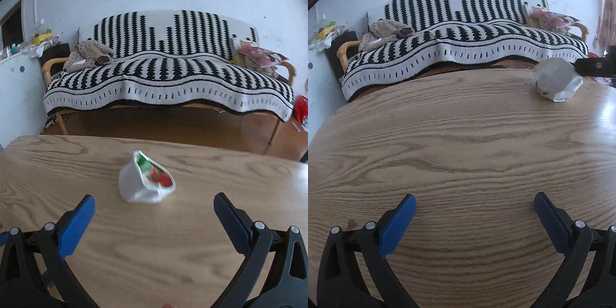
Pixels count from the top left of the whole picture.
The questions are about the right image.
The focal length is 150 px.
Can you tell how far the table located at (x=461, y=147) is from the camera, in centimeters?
15.3

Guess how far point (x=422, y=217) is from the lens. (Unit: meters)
0.115

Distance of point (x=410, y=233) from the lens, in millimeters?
107

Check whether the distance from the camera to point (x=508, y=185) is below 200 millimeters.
Yes.

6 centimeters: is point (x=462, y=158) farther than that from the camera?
Yes.

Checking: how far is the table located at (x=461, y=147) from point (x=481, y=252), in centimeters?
10.4

